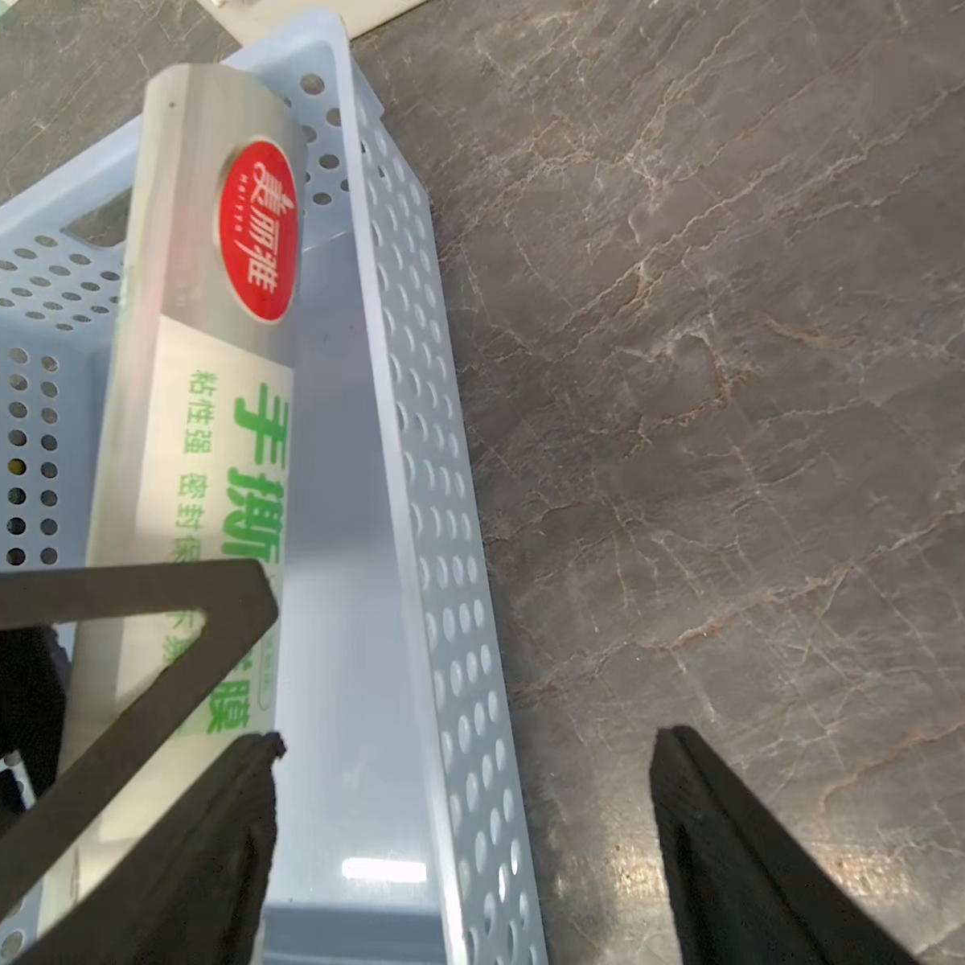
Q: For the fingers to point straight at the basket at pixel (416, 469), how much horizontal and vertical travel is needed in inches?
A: left by 0.5 inches / up by 0.6 inches
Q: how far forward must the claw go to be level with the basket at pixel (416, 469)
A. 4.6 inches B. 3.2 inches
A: B.
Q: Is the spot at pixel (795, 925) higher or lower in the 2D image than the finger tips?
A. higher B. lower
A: B.
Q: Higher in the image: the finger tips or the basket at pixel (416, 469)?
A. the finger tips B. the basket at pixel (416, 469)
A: B.
